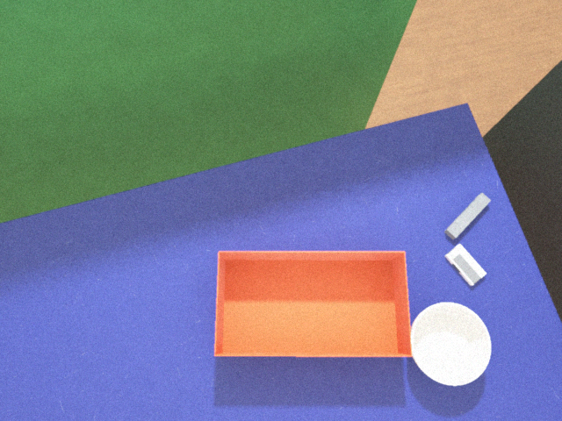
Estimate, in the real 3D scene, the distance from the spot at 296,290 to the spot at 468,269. About 268 mm.
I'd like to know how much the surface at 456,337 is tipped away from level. About 0°.
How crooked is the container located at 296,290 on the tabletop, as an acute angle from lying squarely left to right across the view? About 0°.
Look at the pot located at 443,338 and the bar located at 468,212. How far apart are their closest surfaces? About 109 mm.
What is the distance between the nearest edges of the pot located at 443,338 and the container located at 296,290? About 6 mm.
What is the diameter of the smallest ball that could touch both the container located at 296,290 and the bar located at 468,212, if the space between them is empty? About 96 mm.
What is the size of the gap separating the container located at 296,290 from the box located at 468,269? About 82 mm.
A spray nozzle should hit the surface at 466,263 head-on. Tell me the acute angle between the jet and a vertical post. About 0°.
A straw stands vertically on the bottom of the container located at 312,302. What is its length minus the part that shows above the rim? About 71 mm.
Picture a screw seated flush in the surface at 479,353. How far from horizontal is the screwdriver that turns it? About 14°.
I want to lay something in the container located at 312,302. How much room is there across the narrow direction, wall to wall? About 139 mm.
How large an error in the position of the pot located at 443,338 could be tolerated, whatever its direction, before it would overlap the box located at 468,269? About 51 mm.
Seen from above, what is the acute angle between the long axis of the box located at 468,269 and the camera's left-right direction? About 52°.
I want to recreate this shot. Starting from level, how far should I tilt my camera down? About 75°.
